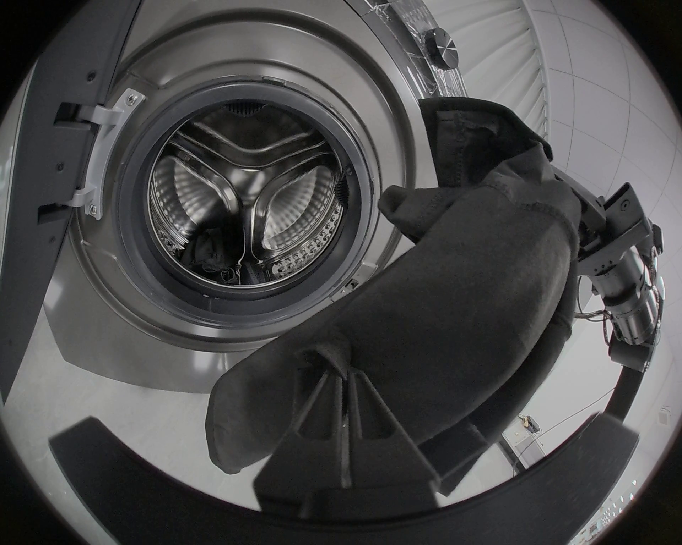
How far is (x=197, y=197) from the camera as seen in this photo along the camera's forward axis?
0.364 m

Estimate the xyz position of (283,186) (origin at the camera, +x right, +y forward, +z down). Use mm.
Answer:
(-153, 455, -228)

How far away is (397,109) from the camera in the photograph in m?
0.170

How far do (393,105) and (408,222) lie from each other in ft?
0.571

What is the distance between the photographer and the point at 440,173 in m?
0.127

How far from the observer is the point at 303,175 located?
466 millimetres

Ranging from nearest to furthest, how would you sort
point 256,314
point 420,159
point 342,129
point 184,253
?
point 342,129 < point 420,159 < point 256,314 < point 184,253

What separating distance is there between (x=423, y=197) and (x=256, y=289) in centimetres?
32.1

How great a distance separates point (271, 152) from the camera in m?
0.375

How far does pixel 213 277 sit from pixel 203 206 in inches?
8.50

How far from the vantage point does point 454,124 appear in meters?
0.097

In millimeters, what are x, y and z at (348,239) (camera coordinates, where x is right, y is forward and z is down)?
(12, 290, -51)

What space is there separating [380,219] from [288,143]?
317mm

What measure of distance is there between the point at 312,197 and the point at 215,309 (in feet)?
1.374

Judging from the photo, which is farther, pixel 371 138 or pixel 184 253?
pixel 184 253

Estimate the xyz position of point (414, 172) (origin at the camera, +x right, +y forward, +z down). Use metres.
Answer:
(0.107, 0.237, -0.144)

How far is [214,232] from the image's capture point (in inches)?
16.34

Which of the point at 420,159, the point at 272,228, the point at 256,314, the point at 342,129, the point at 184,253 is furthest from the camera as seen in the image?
the point at 272,228

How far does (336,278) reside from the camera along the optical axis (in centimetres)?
31.0

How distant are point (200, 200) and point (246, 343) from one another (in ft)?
1.180

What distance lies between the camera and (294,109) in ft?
0.454

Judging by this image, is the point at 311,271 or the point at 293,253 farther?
the point at 293,253
